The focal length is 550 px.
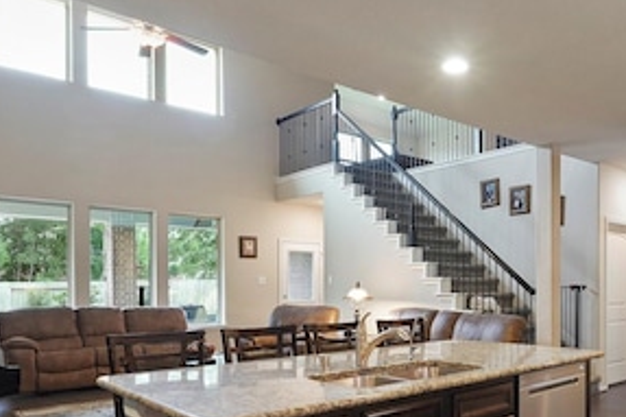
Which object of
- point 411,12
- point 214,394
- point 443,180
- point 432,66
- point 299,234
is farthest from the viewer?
point 299,234

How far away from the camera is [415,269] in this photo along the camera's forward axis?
7.07 meters

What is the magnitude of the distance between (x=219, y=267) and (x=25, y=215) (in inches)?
101

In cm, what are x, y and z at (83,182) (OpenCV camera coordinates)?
(-290, -27, 833)

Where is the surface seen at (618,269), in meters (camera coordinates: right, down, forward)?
(3.64, 0.71, 5.96)

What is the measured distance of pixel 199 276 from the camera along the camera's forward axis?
9070 millimetres

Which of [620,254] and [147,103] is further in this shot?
[147,103]

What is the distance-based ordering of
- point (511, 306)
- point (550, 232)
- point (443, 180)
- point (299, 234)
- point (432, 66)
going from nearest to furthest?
point (432, 66) < point (550, 232) < point (511, 306) < point (443, 180) < point (299, 234)

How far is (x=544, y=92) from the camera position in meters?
3.89

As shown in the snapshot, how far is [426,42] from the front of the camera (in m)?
3.21

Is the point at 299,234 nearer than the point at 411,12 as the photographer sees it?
No

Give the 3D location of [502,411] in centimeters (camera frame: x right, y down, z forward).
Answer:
(83, 89, 223)

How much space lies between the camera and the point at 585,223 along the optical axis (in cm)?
597

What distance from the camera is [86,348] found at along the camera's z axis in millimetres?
6934

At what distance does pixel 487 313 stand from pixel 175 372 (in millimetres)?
4265

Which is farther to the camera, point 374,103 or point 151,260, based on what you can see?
point 374,103

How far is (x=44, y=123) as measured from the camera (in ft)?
26.9

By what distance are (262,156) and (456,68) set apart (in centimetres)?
642

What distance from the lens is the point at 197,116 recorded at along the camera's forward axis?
9331mm

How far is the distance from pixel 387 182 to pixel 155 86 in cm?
368

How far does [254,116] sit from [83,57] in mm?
2466

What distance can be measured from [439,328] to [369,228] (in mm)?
2243

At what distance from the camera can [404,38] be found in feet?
10.4
